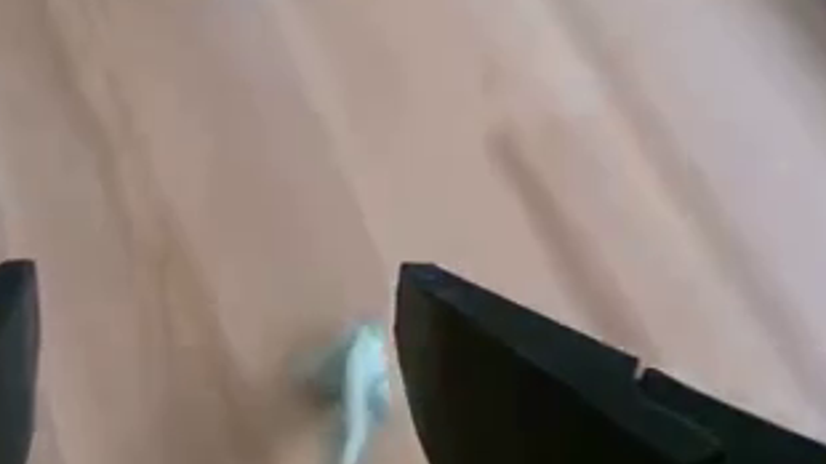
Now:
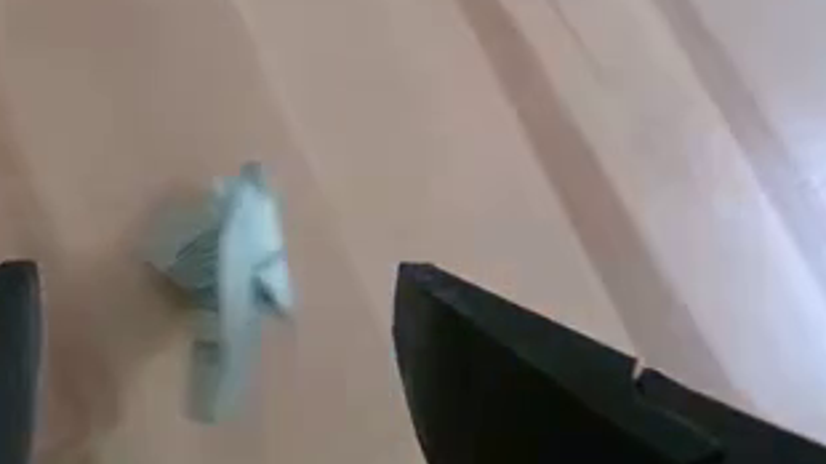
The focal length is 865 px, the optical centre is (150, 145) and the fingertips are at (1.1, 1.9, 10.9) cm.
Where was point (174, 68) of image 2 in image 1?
[315, 242]
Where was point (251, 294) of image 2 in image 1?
[368, 399]
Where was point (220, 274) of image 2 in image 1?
[347, 383]
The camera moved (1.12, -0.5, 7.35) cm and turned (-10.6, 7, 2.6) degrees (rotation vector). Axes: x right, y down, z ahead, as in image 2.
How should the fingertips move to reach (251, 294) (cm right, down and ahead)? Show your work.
In image 1: (368, 399)
Lens distortion: small
Without the rotation = (368, 399) rotated by (10.6, -7, -2.6) degrees = (260, 221)
Disparity in y = 221 − 294 = -73 px
Pixels from centre = 221 − 145 = 76 px
Depth = (focal length × move down − pixels from centre × move ahead) ÷ disparity = (865 × (-0.5) − 76 × 7.35) ÷ (-73) = (-432.5 − 558.6) ÷ (-73) = -991.1 ÷ (-73) = 13.6 cm
Right of the camera = (x − centre x) × depth ÷ focal length = (251 − 150) × 13.6 ÷ 865 = 1.6 cm
Down from the camera = (y − centre y) × depth ÷ focal length = (294 − 145) × 13.6 ÷ 865 = 2.3 cm
Offset = (right, down, depth) − fingertips = (1.6, 2.3, 13.6) − (1.1, 1.9, 10.9) = (0.5, 0.4, 2.7) cm
If I closed now, would that point be between the fingertips? no
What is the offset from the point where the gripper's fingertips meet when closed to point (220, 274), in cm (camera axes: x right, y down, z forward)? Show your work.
In image 1: (347, 383)
Lens distortion: small
Without the rotation = (347, 383) rotated by (10.6, -7, -2.6) degrees = (240, 208)
Disparity in y = 208 − 274 = -66 px
Pixels from centre = 208 − 145 = 63 px
Depth = (focal length × move down − pixels from centre × move ahead) ÷ disparity = (865 × (-0.5) − 63 × 7.35) ÷ (-66) = (-432.5 − 463.05) ÷ (-66) = -895.55 ÷ (-66) = 13.6 cm
Right of the camera = (x − centre x) × depth ÷ focal length = (220 − 150) × 13.6 ÷ 865 = 1.1 cm
Down from the camera = (y − centre y) × depth ÷ focal length = (274 − 145) × 13.6 ÷ 865 = 2.0 cm
Offset = (right, down, depth) − fingertips = (1.1, 2.0, 13.6) − (1.1, 1.9, 10.9) = (0.0, 0.1, 2.7) cm
If I closed now, would that point be between the fingertips? no
